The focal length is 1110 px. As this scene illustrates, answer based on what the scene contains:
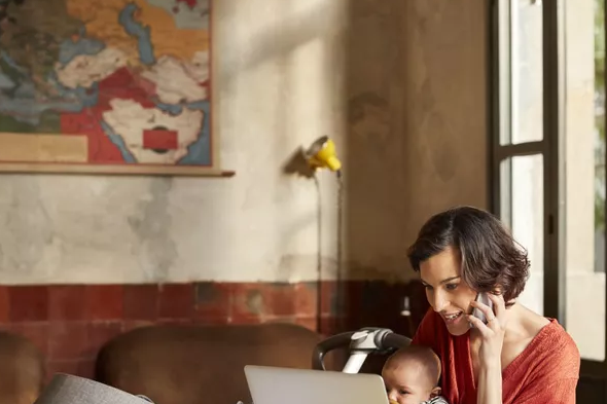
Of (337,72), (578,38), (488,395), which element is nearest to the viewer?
(488,395)

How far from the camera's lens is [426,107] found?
6214 millimetres

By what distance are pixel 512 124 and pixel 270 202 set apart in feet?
4.58

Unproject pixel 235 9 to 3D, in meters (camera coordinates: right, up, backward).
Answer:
(-0.38, 1.06, -6.14)

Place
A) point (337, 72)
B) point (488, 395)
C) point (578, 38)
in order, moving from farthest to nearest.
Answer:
point (337, 72), point (578, 38), point (488, 395)

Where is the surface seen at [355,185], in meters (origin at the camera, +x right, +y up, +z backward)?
(0.30, 0.09, -6.32)

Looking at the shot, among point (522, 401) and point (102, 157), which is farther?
point (102, 157)

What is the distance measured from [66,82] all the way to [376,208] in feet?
6.06

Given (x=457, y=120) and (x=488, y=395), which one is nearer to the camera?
(x=488, y=395)

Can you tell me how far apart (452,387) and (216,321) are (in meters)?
3.06

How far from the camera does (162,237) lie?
5.95 metres

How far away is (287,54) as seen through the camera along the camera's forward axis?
6.23 meters

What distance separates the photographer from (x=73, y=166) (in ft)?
18.9

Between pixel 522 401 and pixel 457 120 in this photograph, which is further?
pixel 457 120

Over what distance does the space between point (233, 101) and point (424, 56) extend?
43.5 inches

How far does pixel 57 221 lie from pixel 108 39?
39.0 inches

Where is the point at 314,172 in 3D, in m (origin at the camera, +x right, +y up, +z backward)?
(0.06, 0.17, -6.21)

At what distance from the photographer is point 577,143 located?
17.2ft

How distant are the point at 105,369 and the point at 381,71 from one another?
2281 millimetres

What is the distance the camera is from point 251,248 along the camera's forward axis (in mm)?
6103

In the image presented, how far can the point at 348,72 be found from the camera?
633cm

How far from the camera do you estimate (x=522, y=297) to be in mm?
5590

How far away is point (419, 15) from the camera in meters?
6.28
